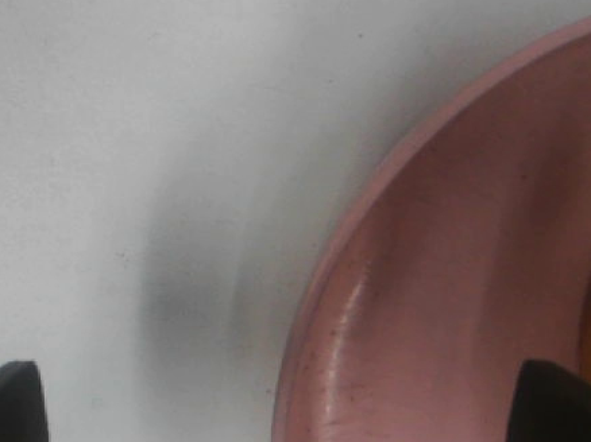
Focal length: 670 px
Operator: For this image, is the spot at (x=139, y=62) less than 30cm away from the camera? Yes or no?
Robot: Yes.
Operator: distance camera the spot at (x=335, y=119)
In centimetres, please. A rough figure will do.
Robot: I'd say 17cm.
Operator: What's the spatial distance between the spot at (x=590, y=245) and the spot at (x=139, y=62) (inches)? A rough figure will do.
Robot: Close to 5in.
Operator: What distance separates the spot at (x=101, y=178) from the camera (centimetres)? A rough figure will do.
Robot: The depth is 17cm.
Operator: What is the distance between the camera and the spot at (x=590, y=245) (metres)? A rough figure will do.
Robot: Somewhere near 0.18m.
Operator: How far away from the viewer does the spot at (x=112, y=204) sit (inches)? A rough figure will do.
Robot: That's 7in.
